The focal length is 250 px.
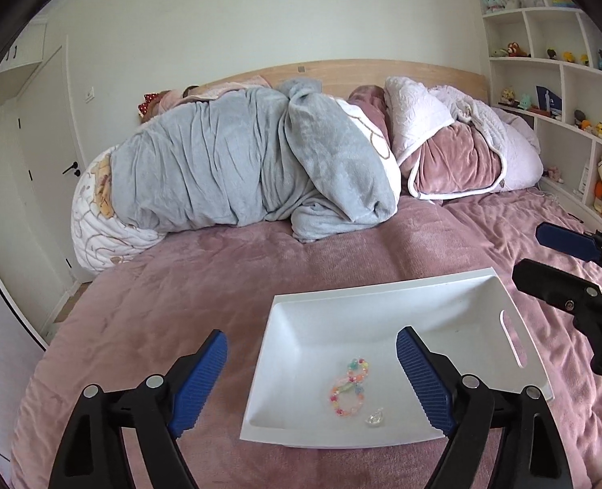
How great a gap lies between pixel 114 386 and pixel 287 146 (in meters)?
0.66

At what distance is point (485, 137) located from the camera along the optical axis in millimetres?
660

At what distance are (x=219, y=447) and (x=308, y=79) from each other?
111.6 centimetres

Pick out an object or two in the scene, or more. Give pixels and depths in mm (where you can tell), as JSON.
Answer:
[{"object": "white tray", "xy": [388, 306], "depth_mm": 283}, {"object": "grey rolled blanket", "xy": [243, 165], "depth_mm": 652}, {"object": "colourful bead bracelet", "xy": [350, 385]}]

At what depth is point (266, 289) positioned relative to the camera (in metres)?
0.48

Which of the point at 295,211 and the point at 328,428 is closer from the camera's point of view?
the point at 328,428

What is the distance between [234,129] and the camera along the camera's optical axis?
63.1 centimetres

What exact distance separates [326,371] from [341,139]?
454 mm

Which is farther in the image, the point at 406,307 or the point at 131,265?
the point at 131,265

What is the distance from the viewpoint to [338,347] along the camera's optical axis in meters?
0.33

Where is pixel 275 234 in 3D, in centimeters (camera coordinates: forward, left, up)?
(66.5, 6.7, 2.7)

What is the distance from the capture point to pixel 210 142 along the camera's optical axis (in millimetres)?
632

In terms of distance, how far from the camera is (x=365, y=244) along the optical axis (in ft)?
1.71

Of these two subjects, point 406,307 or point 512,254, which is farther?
point 512,254

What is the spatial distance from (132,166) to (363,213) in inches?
26.69

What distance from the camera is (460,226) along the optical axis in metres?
0.54

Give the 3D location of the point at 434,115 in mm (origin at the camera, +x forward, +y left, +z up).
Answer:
(606, -400, 405)

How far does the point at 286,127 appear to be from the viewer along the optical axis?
60.3 centimetres
